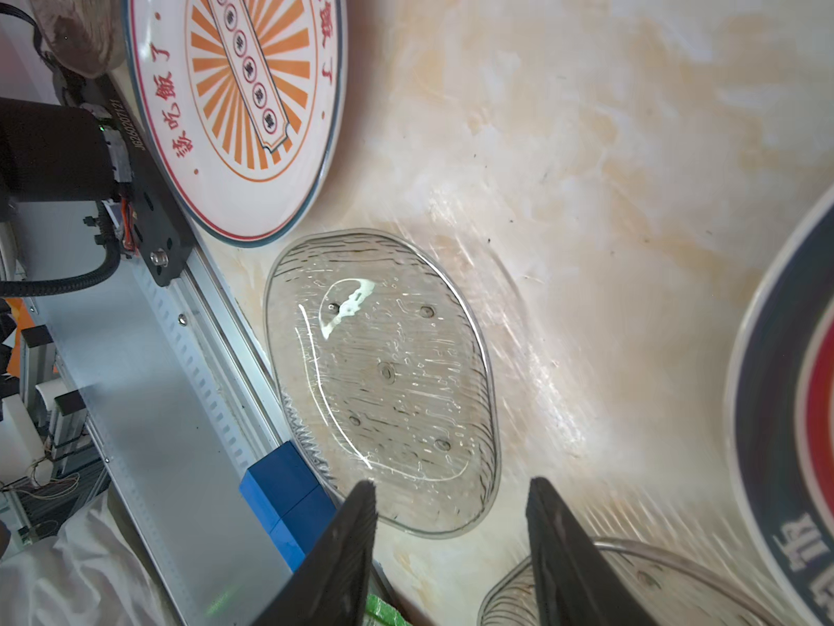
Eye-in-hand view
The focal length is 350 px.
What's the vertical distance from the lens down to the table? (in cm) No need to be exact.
13 cm.
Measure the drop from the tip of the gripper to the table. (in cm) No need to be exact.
7 cm.
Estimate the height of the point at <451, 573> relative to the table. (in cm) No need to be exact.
0 cm.
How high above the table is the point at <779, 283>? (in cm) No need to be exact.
2 cm.
